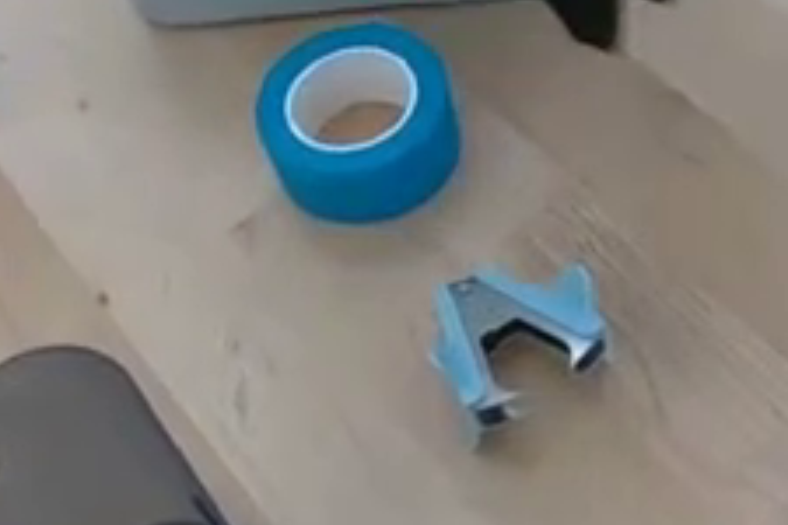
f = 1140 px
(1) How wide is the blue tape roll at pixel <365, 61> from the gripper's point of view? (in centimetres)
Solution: 6.0
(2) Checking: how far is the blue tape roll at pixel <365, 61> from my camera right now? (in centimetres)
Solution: 36.5
